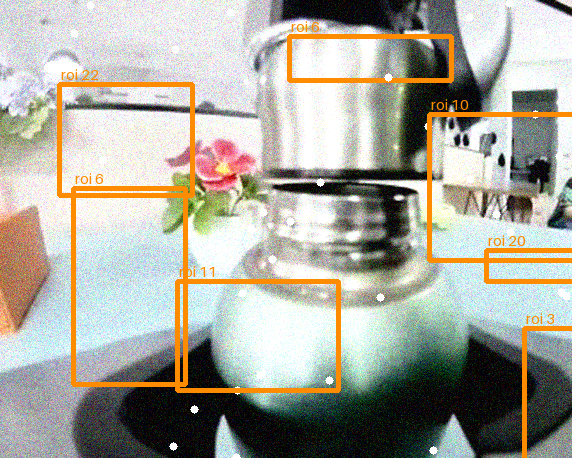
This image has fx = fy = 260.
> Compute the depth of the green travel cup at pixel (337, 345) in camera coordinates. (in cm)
Roughly 6.4 centimetres from the viewpoint.
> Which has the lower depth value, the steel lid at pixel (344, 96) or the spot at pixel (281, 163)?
The steel lid at pixel (344, 96) is nearer.
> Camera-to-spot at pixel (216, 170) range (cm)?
I'd estimate 25.3 centimetres.
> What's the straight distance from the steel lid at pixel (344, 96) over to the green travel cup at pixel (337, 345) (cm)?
roughly 6.0 centimetres
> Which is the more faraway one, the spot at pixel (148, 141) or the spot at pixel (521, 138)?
The spot at pixel (521, 138) is more distant.
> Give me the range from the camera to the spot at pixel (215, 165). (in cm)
Approximately 25.2 centimetres.
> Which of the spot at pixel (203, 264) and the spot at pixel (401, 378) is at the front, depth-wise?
That would be the spot at pixel (401, 378).
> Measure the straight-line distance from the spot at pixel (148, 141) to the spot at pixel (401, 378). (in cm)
62.2 centimetres
